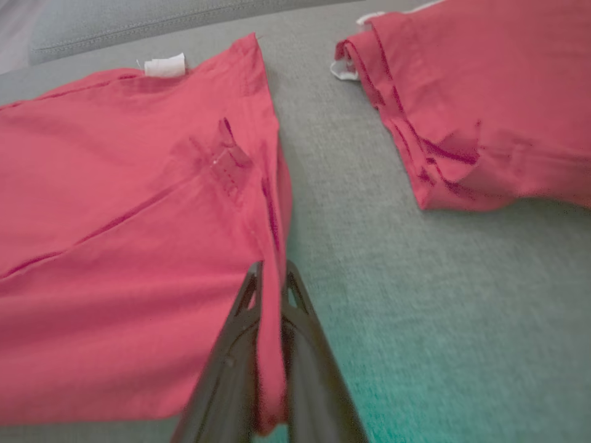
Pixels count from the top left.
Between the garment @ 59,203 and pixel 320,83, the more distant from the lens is pixel 320,83.
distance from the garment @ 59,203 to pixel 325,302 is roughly 14.2cm
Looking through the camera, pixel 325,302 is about 11.9cm away.
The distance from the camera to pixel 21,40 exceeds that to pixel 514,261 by 114.5cm.
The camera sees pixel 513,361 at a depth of 10.7cm.
